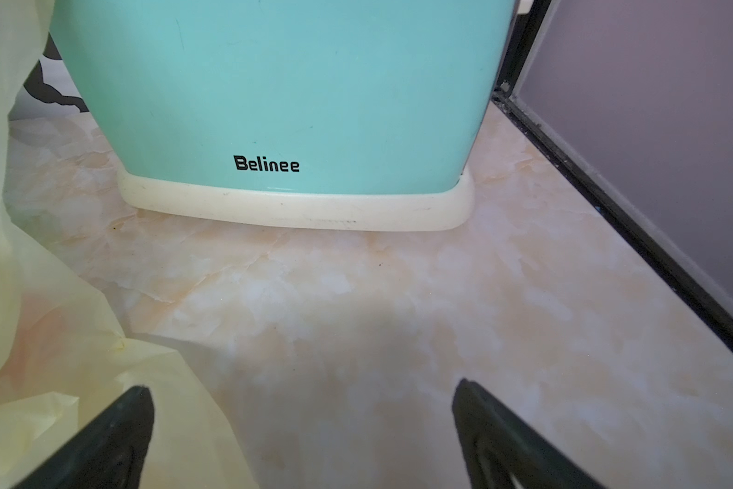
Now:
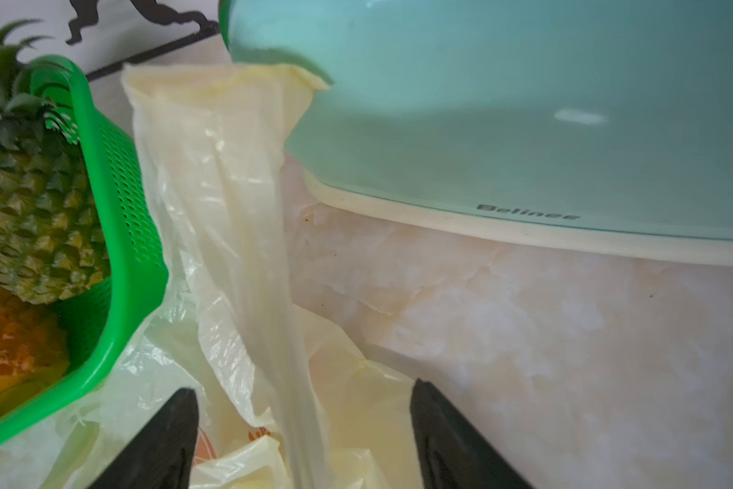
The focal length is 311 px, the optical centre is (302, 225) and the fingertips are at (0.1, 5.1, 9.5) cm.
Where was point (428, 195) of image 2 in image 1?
[199, 154]
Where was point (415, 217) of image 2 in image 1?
[202, 199]
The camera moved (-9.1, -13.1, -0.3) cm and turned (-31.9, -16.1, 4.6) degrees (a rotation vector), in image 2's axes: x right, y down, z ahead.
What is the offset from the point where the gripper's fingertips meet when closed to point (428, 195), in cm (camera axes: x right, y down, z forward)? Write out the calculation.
In image 1: (199, 154)
Lens distortion: small
With the camera's turn undone = (199, 154) rotated by (31.9, 16.1, -4.6) degrees = (258, -61)
Shift in y = -61 − 195 = -256 px
Pixels from centre = -61 − 225 = -286 px
Depth = (focal length × move down − pixels from centre × move ahead) / shift = (311 × (-13.1) − (-286) × (-0.3)) / (-256) = (-4074.1 − 85.8) / (-256) = -4159.9 / (-256) = 16.2 cm
Right of the camera = (x − centre x) × depth / focal length = (428 − 302) × 16.2 / 311 = 6.6 cm
Down from the camera = (y − centre y) × depth / focal length = (195 − 225) × 16.2 / 311 = -1.6 cm
Offset = (right, down, depth) − fingertips = (6.6, -1.6, 16.2) − (0.1, 5.1, 9.5) = (6.5, -6.7, 6.7) cm
If I closed now, would that point be between the fingertips? no
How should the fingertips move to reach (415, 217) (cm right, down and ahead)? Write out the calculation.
In image 1: (202, 199)
Lens distortion: small
With the camera's turn undone = (202, 199) rotated by (31.9, 16.1, -4.6) degrees = (273, 7)
Shift in y = 7 − 217 = -210 px
Pixels from centre = 7 − 225 = -218 px
Depth = (focal length × move down − pixels from centre × move ahead) / shift = (311 × (-13.1) − (-218) × (-0.3)) / (-210) = (-4074.1 − 65.4) / (-210) = -4139.5 / (-210) = 19.7 cm
Right of the camera = (x − centre x) × depth / focal length = (415 − 302) × 19.7 / 311 = 7.2 cm
Down from the camera = (y − centre y) × depth / focal length = (217 − 225) × 19.7 / 311 = -0.5 cm
Offset = (right, down, depth) − fingertips = (7.2, -0.5, 19.7) − (0.1, 5.1, 9.5) = (7.1, -5.6, 10.2) cm
If I closed now, would that point be between the fingertips? no
